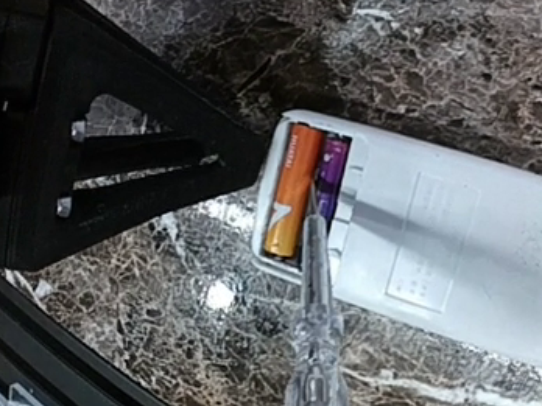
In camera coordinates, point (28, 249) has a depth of 0.13 meters.
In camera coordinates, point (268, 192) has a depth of 0.17 meters.
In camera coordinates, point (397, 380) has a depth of 0.17 meters.
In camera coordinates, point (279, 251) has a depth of 0.17 meters.
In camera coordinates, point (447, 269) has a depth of 0.14 meters.
